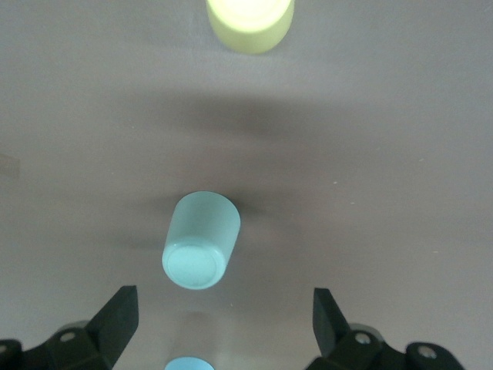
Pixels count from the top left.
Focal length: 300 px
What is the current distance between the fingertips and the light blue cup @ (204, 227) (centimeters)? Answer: 11.3 centimeters.
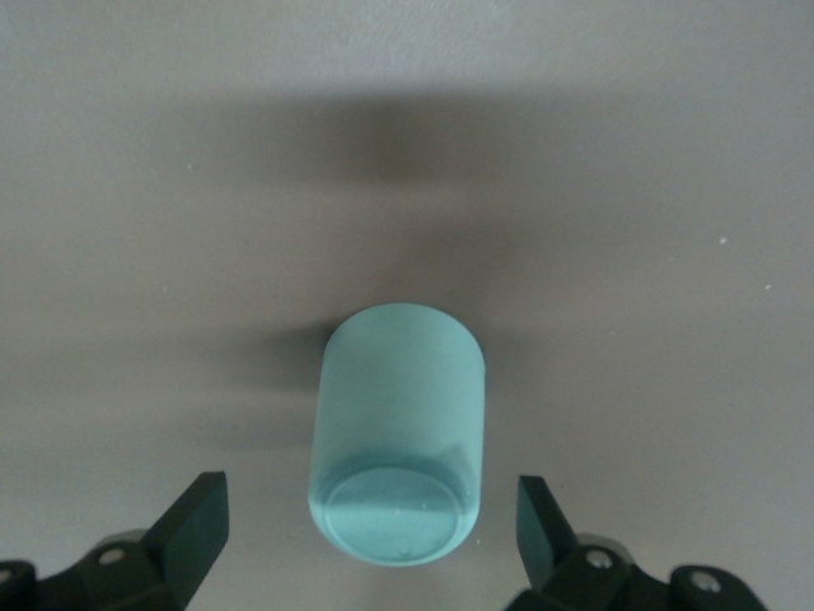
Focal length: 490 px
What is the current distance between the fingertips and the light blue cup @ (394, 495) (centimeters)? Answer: 1.2 centimeters.
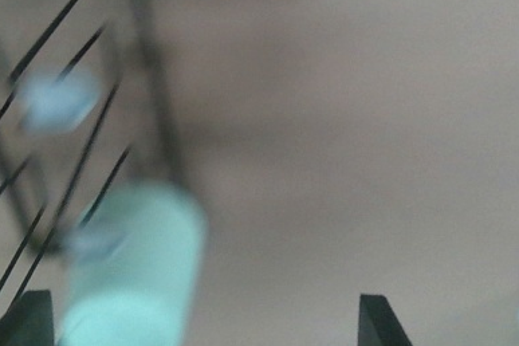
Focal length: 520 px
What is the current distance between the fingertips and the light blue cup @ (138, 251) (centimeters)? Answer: 11.4 centimeters.
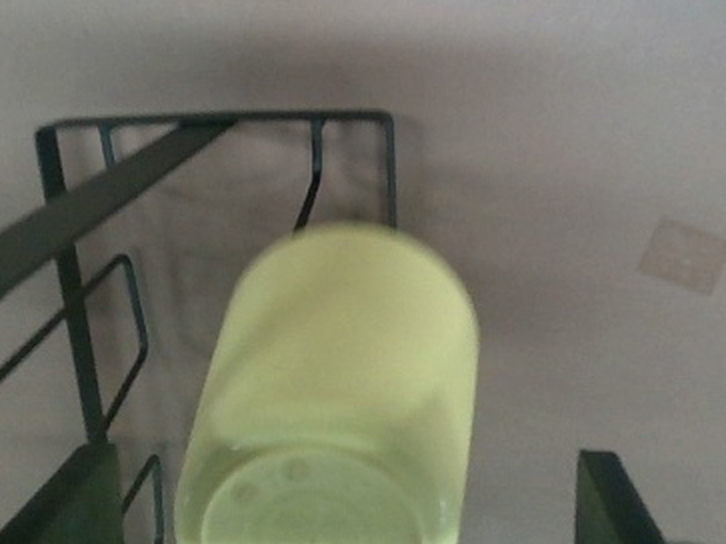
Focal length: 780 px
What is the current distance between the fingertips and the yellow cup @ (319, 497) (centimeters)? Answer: 1.2 centimeters.
